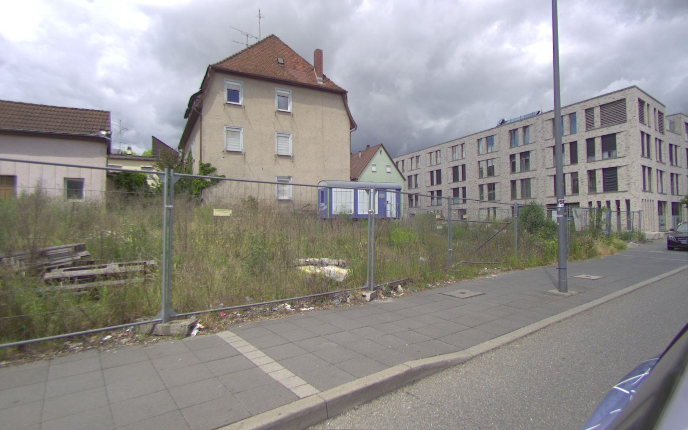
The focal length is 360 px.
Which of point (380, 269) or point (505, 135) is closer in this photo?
point (380, 269)

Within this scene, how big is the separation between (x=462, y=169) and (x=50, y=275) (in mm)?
56411

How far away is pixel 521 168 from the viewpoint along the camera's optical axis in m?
46.6

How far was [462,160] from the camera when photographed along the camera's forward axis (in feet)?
183

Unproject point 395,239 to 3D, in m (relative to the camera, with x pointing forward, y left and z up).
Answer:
(10.19, -1.62, -0.80)

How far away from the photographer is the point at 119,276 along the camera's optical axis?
495cm

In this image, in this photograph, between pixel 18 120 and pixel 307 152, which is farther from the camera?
pixel 307 152

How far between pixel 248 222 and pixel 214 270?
1.93m

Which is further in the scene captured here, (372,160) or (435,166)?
(435,166)

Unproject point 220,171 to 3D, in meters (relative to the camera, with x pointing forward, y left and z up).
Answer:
(22.35, 7.49, 2.41)

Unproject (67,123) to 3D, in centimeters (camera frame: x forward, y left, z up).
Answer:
(1619, 1235, 384)

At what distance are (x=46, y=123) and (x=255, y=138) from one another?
10.8 meters

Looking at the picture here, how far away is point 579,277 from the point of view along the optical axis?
29.5 feet

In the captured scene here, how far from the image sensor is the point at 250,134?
921 inches

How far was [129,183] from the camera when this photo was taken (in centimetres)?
1910

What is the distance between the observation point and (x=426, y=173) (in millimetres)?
63302

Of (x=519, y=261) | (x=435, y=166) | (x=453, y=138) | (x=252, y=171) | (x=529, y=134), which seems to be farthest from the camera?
(x=435, y=166)

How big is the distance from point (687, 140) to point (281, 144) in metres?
51.0

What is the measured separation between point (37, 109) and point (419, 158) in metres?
57.5

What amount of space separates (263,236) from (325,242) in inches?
88.8

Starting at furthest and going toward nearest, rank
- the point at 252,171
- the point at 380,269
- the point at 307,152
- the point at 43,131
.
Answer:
the point at 307,152 → the point at 252,171 → the point at 43,131 → the point at 380,269

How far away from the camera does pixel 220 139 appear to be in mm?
22470

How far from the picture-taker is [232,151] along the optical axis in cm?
2276
